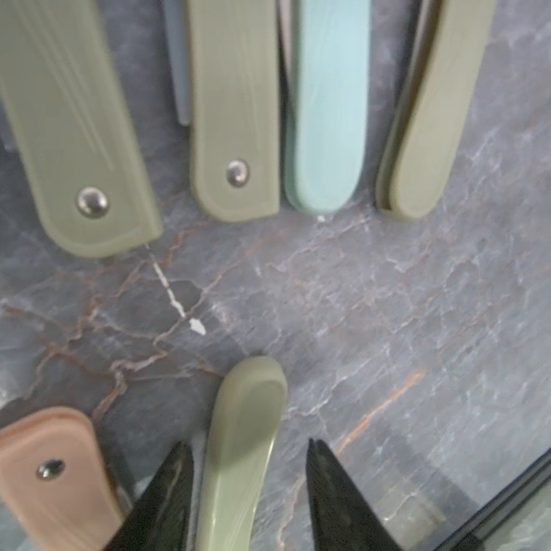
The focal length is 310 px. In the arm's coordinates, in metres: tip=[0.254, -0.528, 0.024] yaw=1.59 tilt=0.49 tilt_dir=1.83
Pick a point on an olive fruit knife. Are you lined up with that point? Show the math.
Olive fruit knife: at (240, 420)
Going straight down, the gripper lands at: (241, 442)
Offset right in the picture ≈ 0.000 m
Offset up in the picture ≈ 0.009 m
Picture right, in the arm's axes = (cos(yaw), sin(yaw)) = (cos(1.59), sin(1.59)) = (-0.019, 1.000)
Picture up, in the arm's axes = (-sin(yaw), cos(yaw)) = (-1.000, -0.019)
Move = offset right × picture right + offset up × picture up = 0.000 × (-0.019, 1.000) + 0.009 × (-1.000, -0.019) = (-0.009, 0.000) m
New position = tip + move = (0.254, -0.528) + (-0.009, 0.000) = (0.245, -0.528) m
Length of the move = √((-0.009)² + 0.000²) = 0.009 m
Lined up (within 0.02 m)? 0.009 < 0.02, so yes
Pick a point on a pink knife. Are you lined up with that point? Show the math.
Pink knife: at (48, 477)
Going straight down, the gripper lands at: (241, 442)
Offset right in the picture ≈ -0.051 m
Offset up in the picture ≈ 0.013 m (measured in the arm's xy plane; from this camera angle, the point appears below the landing spot)
Picture right, in the arm's axes = (cos(yaw), sin(yaw)) = (cos(1.59), sin(1.59)) = (-0.019, 1.000)
Picture up, in the arm's axes = (-sin(yaw), cos(yaw)) = (-1.000, -0.019)
Move = offset right × picture right + offset up × picture up = -0.051 × (-0.019, 1.000) + 0.013 × (-1.000, -0.019) = (-0.012, -0.051) m
New position = tip + move = (0.254, -0.528) + (-0.012, -0.051) = (0.242, -0.579) m
Length of the move = √((-0.012)² + (-0.051)²) = 0.052 m
Lined up (within 0.02 m)? 0.052 ≥ 0.02, so no
